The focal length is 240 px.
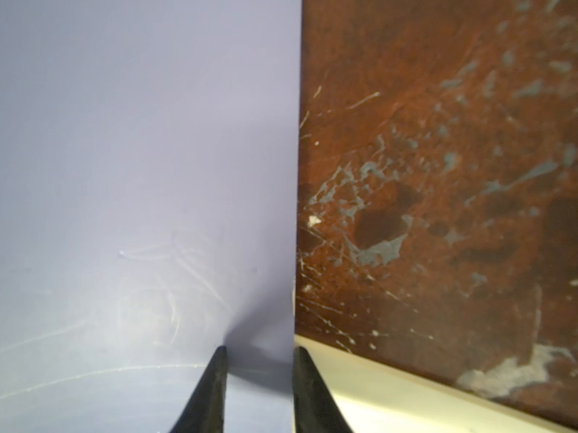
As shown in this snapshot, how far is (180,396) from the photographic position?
10.1cm

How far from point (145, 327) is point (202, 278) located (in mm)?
33

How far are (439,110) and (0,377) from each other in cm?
20.4

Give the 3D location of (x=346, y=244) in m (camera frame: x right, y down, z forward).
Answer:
(0.020, 0.010, 0.092)

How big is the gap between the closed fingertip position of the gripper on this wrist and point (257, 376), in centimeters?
1.0

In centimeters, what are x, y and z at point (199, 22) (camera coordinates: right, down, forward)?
(-2.9, -5.7, 7.4)

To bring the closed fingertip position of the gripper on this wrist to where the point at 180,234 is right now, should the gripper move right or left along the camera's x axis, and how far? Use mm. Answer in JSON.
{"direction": "left", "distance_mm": 29}

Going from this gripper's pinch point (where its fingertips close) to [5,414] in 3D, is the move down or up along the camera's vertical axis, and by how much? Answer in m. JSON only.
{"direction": "down", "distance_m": 0.036}

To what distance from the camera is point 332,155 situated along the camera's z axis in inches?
3.43

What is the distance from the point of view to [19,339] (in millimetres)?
90

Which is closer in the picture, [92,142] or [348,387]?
[92,142]

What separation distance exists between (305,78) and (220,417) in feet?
0.347

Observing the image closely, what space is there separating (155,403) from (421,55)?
0.528 ft

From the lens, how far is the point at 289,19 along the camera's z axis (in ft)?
0.260

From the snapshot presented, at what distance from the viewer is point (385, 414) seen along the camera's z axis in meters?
0.099

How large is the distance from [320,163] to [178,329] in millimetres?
82

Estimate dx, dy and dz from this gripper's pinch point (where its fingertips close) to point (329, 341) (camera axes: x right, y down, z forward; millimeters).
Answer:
(27, -5, 5)

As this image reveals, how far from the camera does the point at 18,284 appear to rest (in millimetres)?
85

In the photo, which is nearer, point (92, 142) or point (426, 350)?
point (92, 142)

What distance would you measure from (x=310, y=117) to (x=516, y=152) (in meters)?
0.064

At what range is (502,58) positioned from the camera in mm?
80

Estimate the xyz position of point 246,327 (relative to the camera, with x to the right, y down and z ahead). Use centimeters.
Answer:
(-1.7, 4.1, 9.4)

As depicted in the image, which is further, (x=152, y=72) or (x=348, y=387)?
(x=348, y=387)

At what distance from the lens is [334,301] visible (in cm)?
9.6

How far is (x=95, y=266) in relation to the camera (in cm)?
8.5
